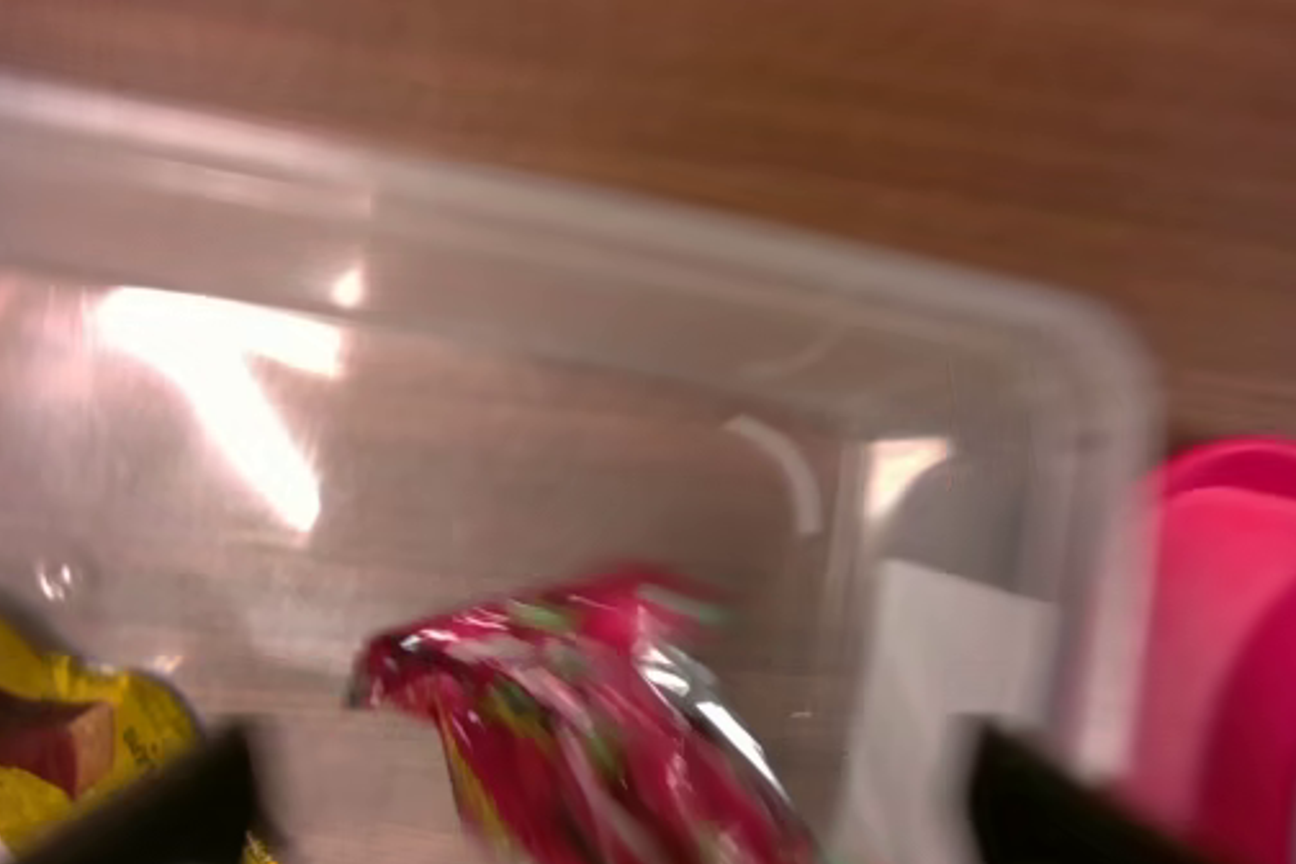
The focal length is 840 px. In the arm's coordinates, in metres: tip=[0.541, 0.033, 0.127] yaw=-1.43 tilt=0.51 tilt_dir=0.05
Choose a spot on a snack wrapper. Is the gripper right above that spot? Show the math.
Snack wrapper: at (27, 729)
Where the gripper would land: (589, 616)
Offset right in the image ~ -0.129 m
Offset up in the image ~ -0.023 m
Image right, in the arm's axes = (cos(yaw), sin(yaw)) = (cos(-1.43), sin(-1.43)) = (0.140, -0.990)
Image up, in the arm's axes = (-sin(yaw), cos(yaw)) = (0.990, 0.140)
Move = offset right * image right + offset up * image up = -0.129 * (0.140, -0.990) + (-0.023) * (0.990, 0.140) = (-0.041, 0.124) m
Goal = tip + move = (0.541, 0.033) + (-0.041, 0.124) = (0.500, 0.157) m
Length of the move = sqrt((-0.041)**2 + 0.124**2) = 0.131 m
Lined up (within 0.02 m)? 0.131 >= 0.02, so no
